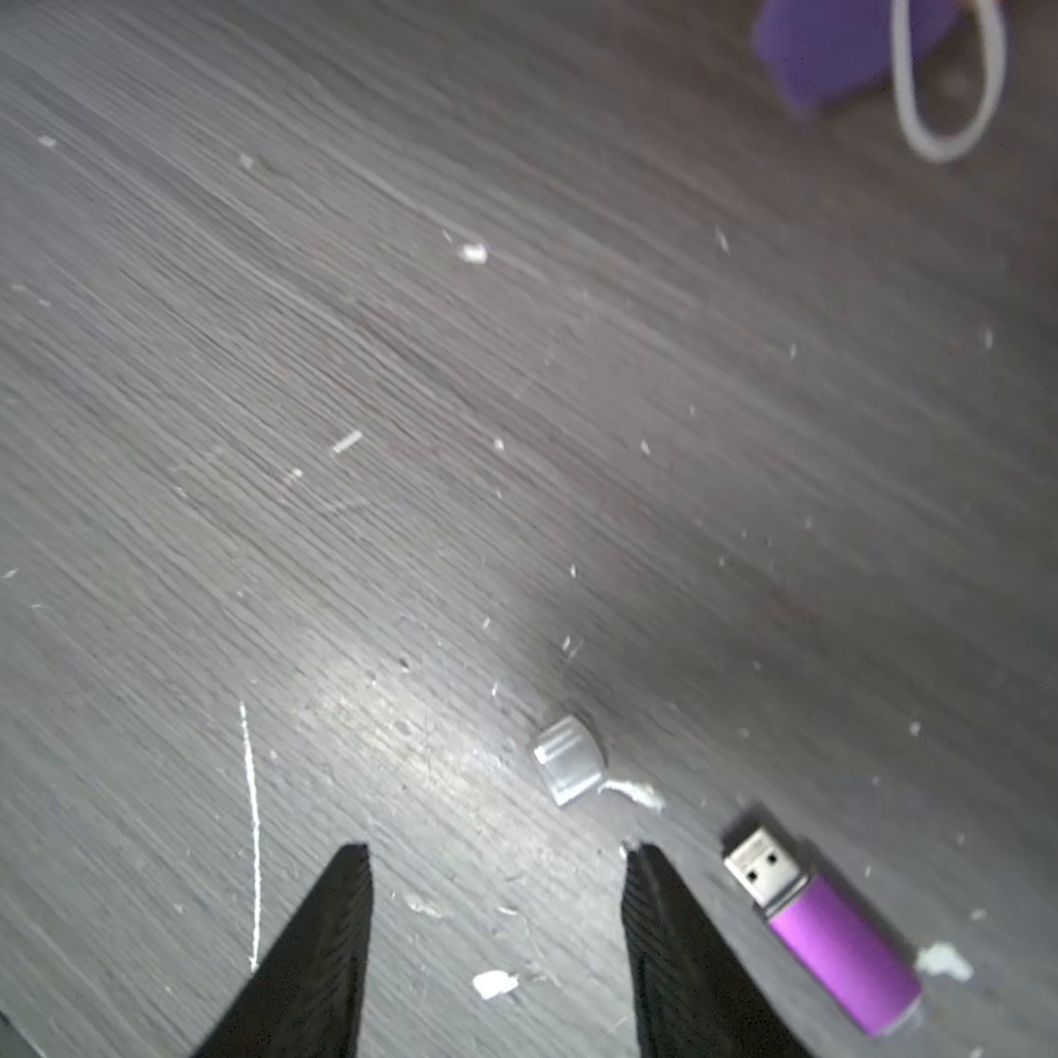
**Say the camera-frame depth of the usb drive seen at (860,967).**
12.9cm

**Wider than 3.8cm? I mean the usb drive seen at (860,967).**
nope

